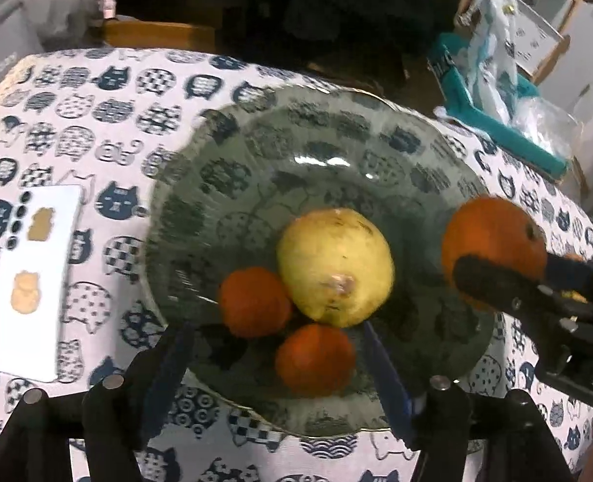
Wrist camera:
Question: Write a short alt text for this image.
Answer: Robot grippers around a clear glass bowl of fruit on a cat-print tablecloth.

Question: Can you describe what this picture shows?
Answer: A clear glass bowl with a yellow fruit and two orange ones sits on a cat-patterned cloth, with dark gripper jaws at the bottom and another dark robot arm at the right by a third orange fruit.

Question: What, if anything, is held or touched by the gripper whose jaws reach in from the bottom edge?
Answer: It doesn't appear to be holding anything, as its dark jaws are open over the near side of the bowl.

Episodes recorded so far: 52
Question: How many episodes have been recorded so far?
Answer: 52 episodes

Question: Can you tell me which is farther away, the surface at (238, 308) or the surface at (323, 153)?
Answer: surface at (323, 153)

